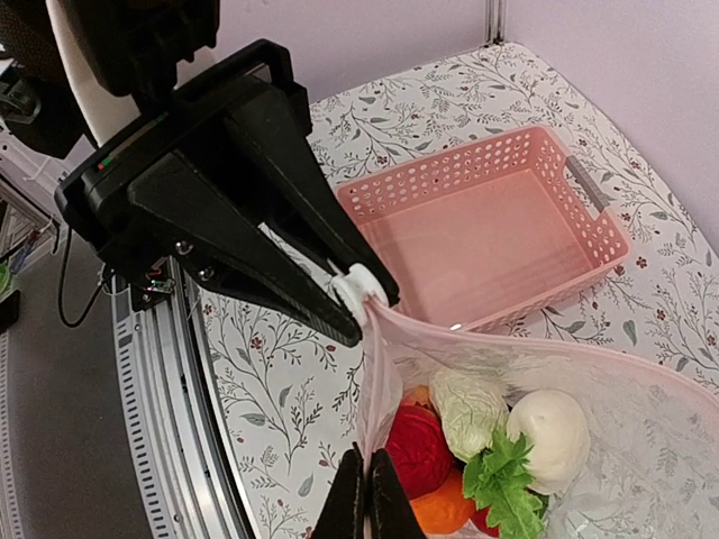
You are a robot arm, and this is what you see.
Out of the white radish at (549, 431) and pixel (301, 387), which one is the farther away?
pixel (301, 387)
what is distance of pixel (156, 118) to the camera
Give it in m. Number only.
0.108
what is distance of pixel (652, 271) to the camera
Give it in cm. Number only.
40.1
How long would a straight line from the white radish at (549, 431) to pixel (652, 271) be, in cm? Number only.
36.7
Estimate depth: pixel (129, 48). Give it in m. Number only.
0.066
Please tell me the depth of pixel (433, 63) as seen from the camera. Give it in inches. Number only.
25.5
